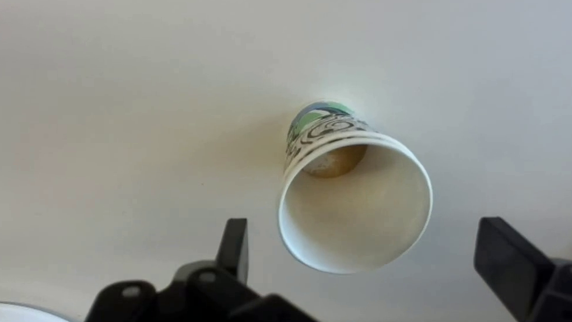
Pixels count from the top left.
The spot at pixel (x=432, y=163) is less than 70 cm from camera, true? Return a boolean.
true

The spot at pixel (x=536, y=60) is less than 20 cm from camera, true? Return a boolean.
false

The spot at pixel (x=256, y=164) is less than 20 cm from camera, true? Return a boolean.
false

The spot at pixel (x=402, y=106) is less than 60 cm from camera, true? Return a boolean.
true

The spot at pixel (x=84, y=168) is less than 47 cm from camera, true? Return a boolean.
true

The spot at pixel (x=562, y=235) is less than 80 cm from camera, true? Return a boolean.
true

